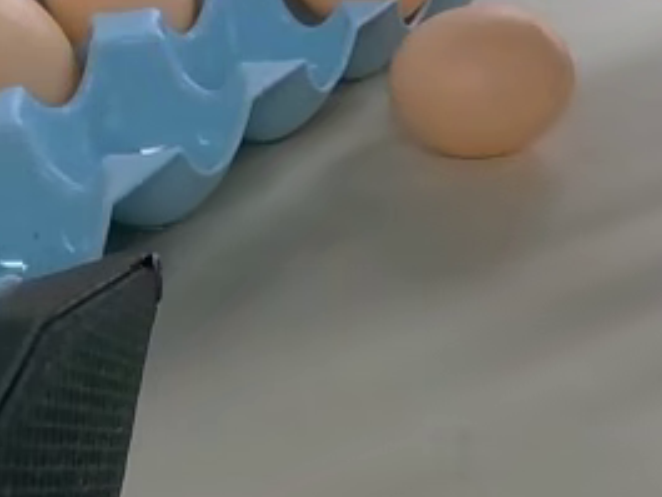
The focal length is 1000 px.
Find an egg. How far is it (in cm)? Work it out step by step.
Location: (480, 78)
Opposite edges: (390, 82), (573, 82)
Size in the image = 573 - 390 = 183 px
True size ≈ 5.0 cm
Depth = focal length · true size / size in the image = 1000 · 5.0 / 183 = 27.3 cm
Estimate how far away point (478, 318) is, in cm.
23.5
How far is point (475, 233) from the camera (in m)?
0.26
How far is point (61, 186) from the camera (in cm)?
21.6
